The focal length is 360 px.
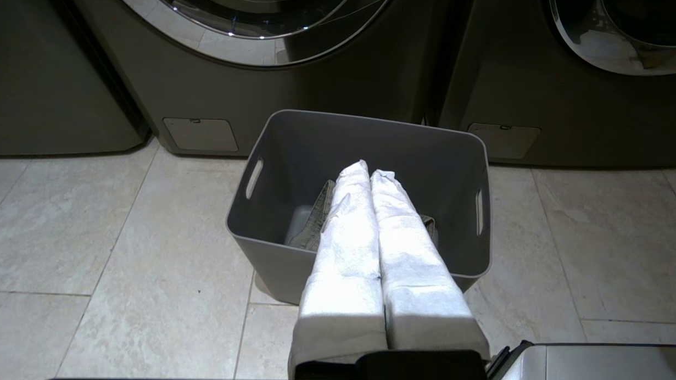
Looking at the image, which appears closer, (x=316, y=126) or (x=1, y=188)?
(x=316, y=126)

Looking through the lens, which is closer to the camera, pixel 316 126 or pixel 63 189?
pixel 316 126

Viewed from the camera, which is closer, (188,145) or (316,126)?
(316,126)

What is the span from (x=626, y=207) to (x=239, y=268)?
91.5 centimetres

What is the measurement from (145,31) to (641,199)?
1.148 metres

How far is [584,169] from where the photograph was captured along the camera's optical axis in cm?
90.8

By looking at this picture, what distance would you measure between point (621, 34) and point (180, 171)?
966 millimetres

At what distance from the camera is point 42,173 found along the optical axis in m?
0.917

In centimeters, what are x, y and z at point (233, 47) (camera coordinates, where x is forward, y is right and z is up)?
(65.6, -19.3, 26.3)

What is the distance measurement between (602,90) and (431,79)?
33.4cm

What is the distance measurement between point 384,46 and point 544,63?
30.3 centimetres

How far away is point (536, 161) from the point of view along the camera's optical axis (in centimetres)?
88.4

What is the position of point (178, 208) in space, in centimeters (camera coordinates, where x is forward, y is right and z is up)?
(85.1, -38.3, -4.5)

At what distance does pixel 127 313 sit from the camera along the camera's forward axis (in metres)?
0.708

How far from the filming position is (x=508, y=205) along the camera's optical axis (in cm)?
85.2

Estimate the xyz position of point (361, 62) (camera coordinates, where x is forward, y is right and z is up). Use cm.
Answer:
(70.6, 4.6, 25.3)

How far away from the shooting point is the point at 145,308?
28.09 inches

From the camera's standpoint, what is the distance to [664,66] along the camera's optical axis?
64.6 cm

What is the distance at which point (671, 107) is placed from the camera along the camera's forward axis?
2.407 ft

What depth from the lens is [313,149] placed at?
0.686 meters

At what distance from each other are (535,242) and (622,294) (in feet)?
0.611
